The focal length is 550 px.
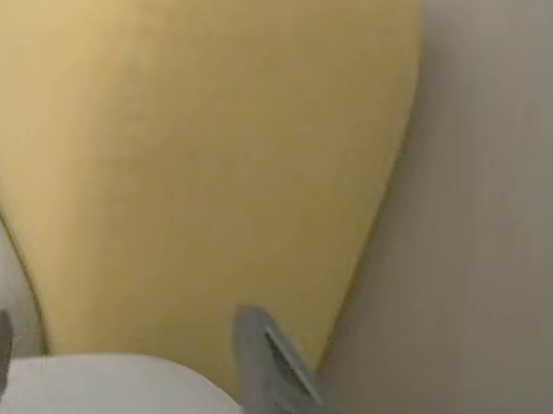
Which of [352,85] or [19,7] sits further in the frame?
[19,7]

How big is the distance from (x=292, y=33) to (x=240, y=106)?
6.1 centimetres

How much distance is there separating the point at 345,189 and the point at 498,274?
0.141 metres

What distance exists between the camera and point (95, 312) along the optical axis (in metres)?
0.467

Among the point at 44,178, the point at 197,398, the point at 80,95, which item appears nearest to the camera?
the point at 197,398

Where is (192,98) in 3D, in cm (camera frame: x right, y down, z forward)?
(-6.1, -8.0, 41.4)

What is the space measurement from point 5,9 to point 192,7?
1.367 ft

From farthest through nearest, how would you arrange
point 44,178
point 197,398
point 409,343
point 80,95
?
point 409,343 > point 44,178 > point 80,95 > point 197,398

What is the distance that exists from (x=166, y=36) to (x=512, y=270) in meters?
0.333

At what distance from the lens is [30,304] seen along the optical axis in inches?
19.66

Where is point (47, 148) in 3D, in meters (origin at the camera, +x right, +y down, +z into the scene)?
(-0.215, -0.060, 0.505)

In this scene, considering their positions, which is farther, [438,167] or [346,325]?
[346,325]

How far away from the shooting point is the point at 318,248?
0.546 m

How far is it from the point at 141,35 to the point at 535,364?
405 mm

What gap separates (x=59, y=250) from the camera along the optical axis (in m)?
0.487

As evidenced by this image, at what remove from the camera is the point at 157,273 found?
1.519 ft

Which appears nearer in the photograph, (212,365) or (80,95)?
(80,95)

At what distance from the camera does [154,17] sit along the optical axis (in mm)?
391

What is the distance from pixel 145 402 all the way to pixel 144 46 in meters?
0.248

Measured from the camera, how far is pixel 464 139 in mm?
539

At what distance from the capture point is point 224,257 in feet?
1.605

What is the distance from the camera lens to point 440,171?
55.3 centimetres

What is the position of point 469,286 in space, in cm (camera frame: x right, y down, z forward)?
(16.2, 7.1, 53.5)
